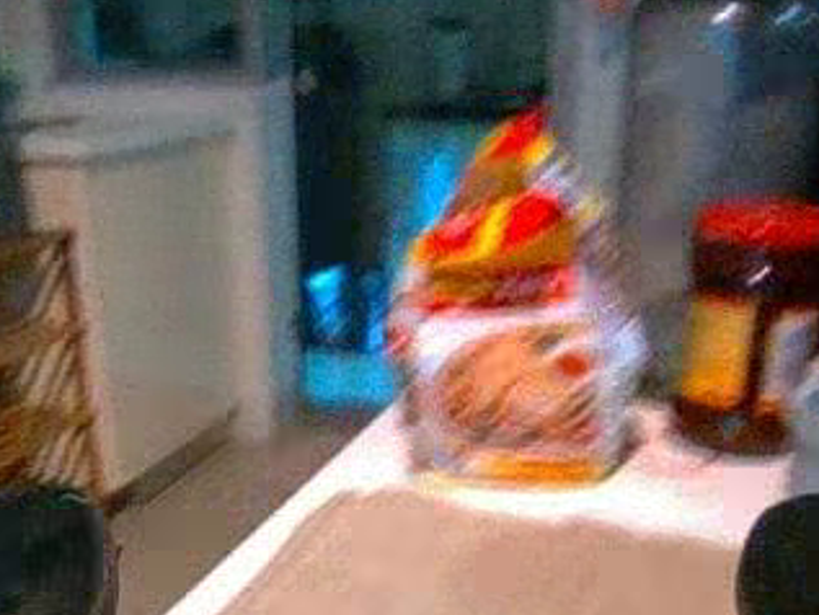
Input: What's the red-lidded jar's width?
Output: 5.3 cm
